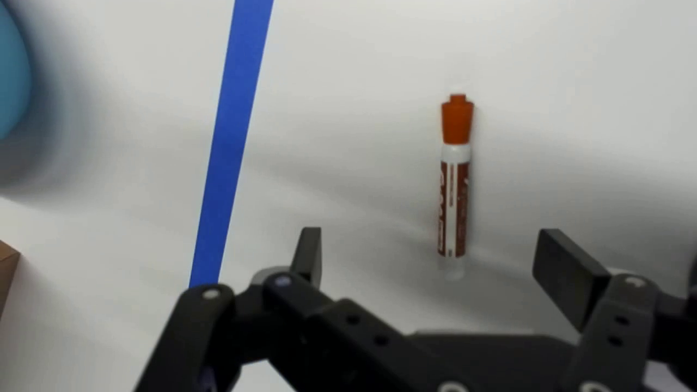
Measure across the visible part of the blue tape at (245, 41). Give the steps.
Actual span ≈ 2.3 cm
Edge pixels: (212, 139), (244, 146)
Apparent span = √((244 - 212)² + (146 - 139)²) = 33 px
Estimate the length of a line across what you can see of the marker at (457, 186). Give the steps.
Actual span ≈ 1.7 cm
Edge pixels: (440, 186), (468, 187)
Apparent span = √((468 - 440)² + (187 - 186)²) = 28 px
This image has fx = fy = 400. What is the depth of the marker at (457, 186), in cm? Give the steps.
Depth = focal length × actual span / apparent span = 400 × 1.7 / 28 = 24.3 cm
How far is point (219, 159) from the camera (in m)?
0.281
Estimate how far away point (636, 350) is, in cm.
8.2
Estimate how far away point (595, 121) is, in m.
0.225
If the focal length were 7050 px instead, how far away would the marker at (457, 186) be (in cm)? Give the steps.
Depth = focal length × actual span / apparent span = 7050 × 1.7 / 28 = 428.0 cm
